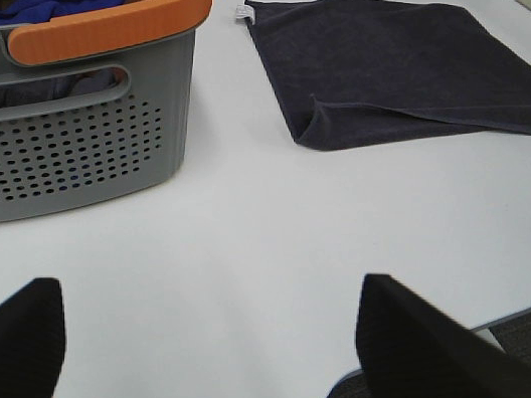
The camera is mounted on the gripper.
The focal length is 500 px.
Query: Tell me whether the jaws would still fall short of the grey perforated basket @ <7, 163> once pushed 10 cm along their axis. Format: JSON
Result: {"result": true}
Query: The grey perforated basket @ <7, 163>, left or right of the fingertips, and how much? Give it in cm. Format: JSON Positive means right.
Result: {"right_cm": -14.5}
